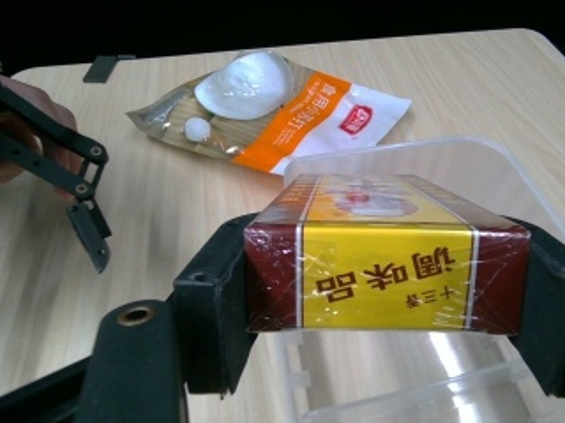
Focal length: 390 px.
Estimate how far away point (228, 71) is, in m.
0.359
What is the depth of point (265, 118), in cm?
33.4
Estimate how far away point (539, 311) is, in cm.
7.5
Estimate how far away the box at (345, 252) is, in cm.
7.9
